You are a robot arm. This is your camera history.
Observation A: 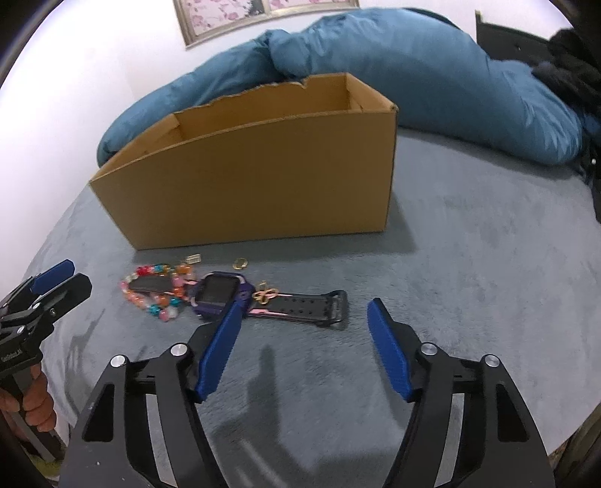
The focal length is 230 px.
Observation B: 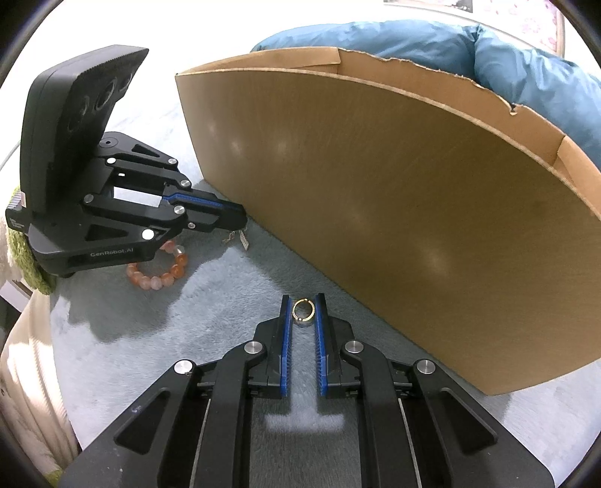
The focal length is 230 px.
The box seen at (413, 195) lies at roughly 0.058 m from the camera.
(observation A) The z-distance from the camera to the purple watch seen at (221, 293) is 0.169 m.
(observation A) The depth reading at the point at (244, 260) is 0.203 m.
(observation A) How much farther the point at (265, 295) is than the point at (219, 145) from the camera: 0.031 m.
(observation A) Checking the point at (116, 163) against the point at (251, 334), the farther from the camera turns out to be the point at (116, 163).
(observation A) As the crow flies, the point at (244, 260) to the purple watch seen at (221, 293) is 0.043 m.
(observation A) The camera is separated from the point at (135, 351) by 0.148 m.
